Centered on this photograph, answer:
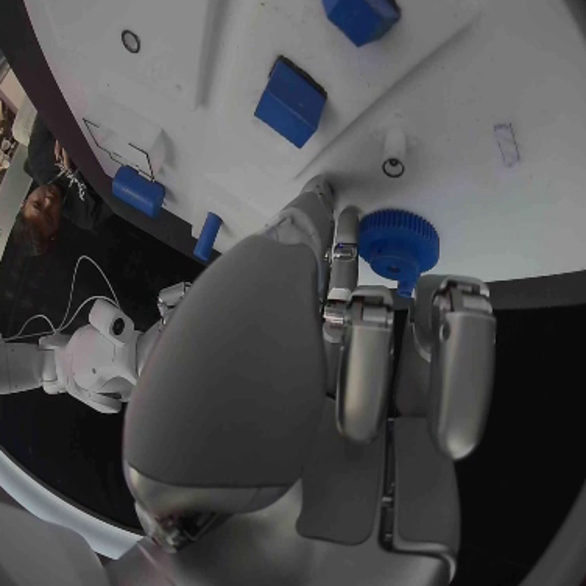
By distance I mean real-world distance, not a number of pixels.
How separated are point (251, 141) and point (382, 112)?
0.07m

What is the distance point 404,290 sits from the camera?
0.16 m

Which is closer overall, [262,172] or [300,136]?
[300,136]

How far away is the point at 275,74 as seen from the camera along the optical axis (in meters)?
0.06

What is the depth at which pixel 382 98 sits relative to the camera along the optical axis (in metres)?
0.07

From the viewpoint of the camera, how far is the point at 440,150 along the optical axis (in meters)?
0.07

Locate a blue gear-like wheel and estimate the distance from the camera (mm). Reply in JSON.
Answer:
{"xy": [398, 243], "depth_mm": 124}

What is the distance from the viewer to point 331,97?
0.217ft

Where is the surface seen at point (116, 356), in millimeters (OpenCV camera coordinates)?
(-216, 69, 199)

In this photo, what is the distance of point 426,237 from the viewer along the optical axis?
11.3 centimetres

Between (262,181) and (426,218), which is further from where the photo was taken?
(262,181)

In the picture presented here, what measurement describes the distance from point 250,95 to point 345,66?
43 millimetres

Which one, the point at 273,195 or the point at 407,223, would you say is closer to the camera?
the point at 407,223

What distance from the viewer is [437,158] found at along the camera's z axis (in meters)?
0.08

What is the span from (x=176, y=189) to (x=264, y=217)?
11.0cm

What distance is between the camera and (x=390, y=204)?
0.390ft

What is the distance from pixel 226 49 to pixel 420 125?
8.7 centimetres

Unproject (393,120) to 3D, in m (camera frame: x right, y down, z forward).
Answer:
(0.044, -0.057, 0.072)
